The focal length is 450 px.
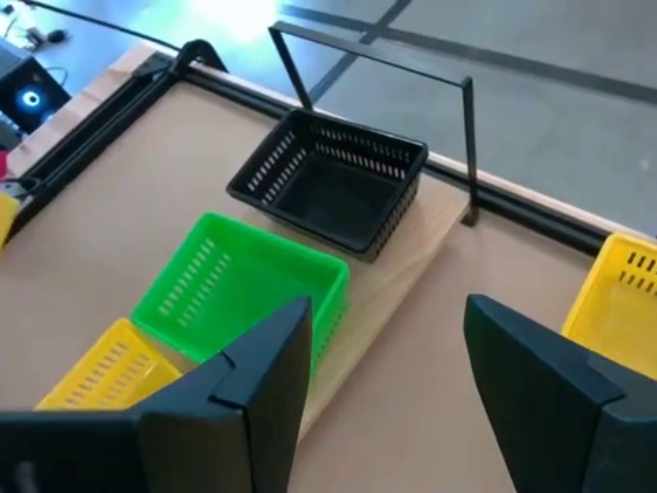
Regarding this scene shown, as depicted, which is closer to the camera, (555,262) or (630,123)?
(555,262)

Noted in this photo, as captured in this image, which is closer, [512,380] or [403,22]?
[512,380]

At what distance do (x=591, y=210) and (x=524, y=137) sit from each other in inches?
13.96

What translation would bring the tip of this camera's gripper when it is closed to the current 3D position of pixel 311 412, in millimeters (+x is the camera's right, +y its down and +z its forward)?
(-32, 118, 258)

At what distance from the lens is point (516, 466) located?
8.0 centimetres

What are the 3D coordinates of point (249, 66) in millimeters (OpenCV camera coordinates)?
(-364, -841, 2099)

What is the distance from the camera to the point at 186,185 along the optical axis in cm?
62.7

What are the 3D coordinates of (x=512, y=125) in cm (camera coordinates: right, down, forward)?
(64.5, -42.4, 150.3)

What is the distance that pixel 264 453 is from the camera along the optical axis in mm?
67

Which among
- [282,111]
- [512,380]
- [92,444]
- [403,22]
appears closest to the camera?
[92,444]

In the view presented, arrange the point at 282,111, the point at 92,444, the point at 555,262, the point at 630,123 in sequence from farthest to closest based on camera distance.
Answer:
1. the point at 630,123
2. the point at 282,111
3. the point at 555,262
4. the point at 92,444

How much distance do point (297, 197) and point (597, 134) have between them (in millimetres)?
1313

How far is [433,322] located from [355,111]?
1.496 m

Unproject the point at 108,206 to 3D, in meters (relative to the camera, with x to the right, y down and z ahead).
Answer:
(-0.315, -0.058, 0.662)

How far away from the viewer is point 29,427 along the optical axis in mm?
35

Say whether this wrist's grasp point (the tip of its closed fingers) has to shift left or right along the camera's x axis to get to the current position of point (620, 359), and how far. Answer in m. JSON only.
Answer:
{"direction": "right", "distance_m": 0.215}

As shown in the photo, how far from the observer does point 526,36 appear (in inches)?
66.79

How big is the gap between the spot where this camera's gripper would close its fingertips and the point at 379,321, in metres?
0.280

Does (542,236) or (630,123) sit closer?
(542,236)

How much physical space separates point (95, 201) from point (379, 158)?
46.3 centimetres

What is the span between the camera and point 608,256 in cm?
33.6

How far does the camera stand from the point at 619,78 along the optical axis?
1.453m

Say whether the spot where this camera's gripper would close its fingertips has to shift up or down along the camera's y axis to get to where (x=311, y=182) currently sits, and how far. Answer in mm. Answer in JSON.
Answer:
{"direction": "up", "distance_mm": 88}

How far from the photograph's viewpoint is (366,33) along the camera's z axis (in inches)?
80.00

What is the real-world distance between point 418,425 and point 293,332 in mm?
328

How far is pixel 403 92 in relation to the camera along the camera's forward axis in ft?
5.699

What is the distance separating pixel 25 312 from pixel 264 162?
40.3 cm
